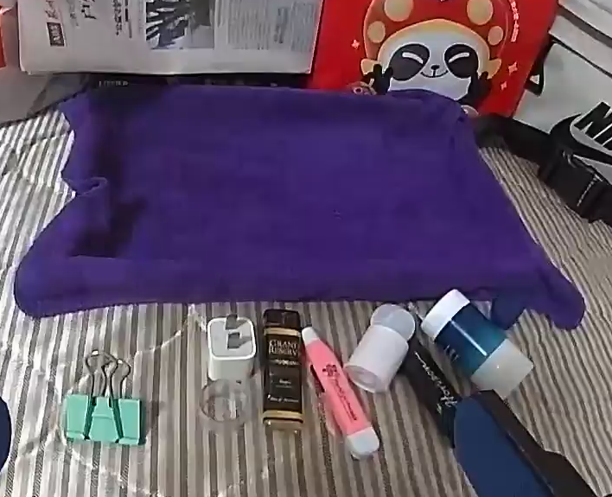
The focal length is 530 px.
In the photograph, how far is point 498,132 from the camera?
0.522 metres

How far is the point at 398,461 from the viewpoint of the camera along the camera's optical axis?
28.5 centimetres

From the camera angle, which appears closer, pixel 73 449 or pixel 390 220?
pixel 73 449

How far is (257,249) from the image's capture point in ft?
1.215

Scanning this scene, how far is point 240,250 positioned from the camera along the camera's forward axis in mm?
366

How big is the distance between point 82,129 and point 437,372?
0.318 metres

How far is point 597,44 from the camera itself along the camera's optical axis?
1.467 ft

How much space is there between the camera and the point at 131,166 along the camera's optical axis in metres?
0.404

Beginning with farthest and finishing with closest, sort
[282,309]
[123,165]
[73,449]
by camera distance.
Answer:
1. [123,165]
2. [282,309]
3. [73,449]

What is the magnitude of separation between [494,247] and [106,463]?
31.9 centimetres

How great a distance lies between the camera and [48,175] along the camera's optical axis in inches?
15.45

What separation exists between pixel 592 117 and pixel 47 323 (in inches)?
20.67

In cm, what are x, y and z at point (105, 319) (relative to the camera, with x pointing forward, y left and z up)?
(31.3, 12.4, -4.5)

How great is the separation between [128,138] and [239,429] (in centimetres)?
26.0

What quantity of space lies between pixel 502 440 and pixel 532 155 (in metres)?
0.497

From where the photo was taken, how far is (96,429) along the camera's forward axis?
0.845 ft

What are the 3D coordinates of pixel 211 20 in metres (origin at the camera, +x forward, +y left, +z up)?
(0.420, 0.077, 0.196)

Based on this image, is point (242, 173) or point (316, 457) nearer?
point (316, 457)

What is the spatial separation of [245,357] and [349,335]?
0.264ft

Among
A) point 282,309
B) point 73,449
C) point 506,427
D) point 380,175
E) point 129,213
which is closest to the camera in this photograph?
point 506,427

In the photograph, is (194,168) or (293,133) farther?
(293,133)

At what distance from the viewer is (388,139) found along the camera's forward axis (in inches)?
19.07

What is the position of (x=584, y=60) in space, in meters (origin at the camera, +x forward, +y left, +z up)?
(0.464, -0.290, 0.186)
